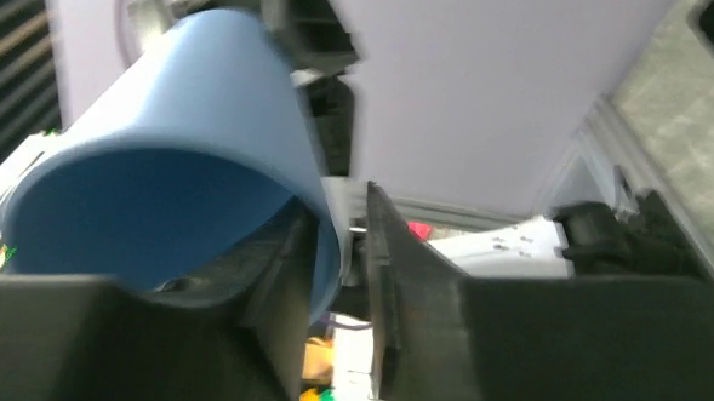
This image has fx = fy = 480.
Query: What's the left-right separation from the fingertips to the light blue cup at pixel (91, 218)? Round it.
Result: 0.08m to the left
